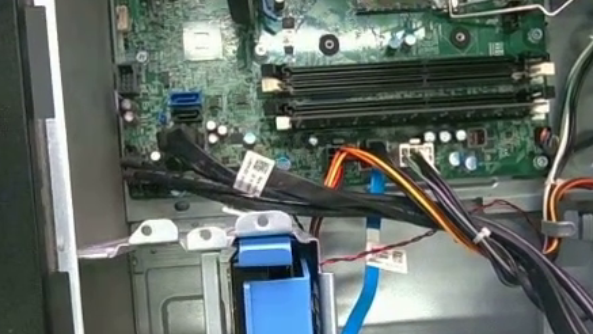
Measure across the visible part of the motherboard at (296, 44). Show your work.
Actual size ≈ 24.5 cm
Endpoints: (114, 44), (546, 44)
Apparent size = 546 - 114 = 432 px
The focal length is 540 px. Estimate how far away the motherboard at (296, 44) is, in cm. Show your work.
Distance from the camera = focal length · actual size / apparent size = 540 · 24.5 / 432 = 30.6 cm
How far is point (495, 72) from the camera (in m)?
0.300
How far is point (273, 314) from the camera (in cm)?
16.9
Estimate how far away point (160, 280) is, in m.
0.322
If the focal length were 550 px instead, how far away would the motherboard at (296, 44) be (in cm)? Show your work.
Distance from the camera = focal length · actual size / apparent size = 550 · 24.5 / 432 = 31.2 cm
